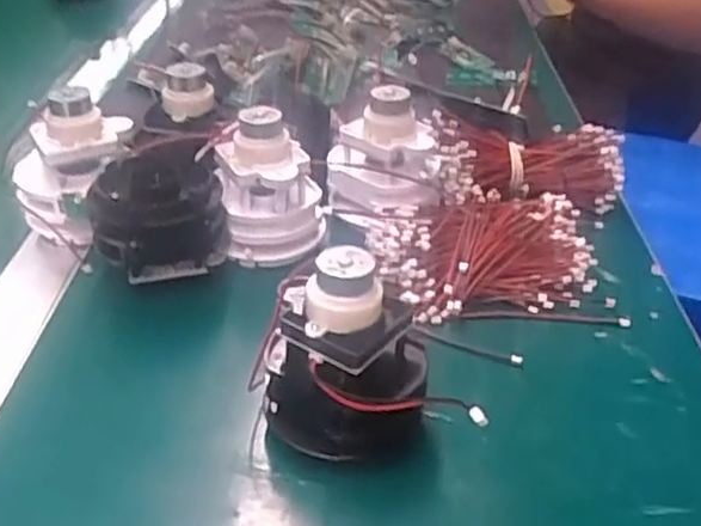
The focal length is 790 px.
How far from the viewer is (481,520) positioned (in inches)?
12.54

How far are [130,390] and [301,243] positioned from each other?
5.30 inches

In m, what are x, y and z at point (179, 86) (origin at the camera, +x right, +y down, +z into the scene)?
(-0.104, -0.107, 0.485)

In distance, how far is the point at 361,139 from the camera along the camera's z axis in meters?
0.465

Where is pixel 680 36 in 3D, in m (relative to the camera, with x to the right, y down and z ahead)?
(0.433, -0.298, 1.030)

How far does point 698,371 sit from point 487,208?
0.497 ft

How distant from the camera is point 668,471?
34.0 cm

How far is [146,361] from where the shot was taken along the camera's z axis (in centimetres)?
38.8

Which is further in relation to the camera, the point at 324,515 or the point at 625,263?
the point at 625,263

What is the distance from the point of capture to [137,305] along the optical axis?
1.375ft

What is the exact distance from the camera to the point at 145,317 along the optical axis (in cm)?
41.3

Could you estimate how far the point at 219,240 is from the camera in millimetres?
440

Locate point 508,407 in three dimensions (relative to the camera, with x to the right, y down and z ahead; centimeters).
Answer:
(7.4, 6.8, 37.2)

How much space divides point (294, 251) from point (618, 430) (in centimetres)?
20.0

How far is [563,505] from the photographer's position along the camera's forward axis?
0.324 m

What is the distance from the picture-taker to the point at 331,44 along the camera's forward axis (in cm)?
67.6

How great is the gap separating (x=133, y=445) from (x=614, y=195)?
13.40 inches

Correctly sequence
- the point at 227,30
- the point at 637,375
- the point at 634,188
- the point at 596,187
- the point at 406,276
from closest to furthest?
the point at 637,375 < the point at 406,276 < the point at 596,187 < the point at 227,30 < the point at 634,188

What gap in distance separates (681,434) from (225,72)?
464 millimetres

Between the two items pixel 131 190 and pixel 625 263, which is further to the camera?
pixel 625 263

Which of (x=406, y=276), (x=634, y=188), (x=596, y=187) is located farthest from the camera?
(x=634, y=188)

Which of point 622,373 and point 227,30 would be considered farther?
point 227,30
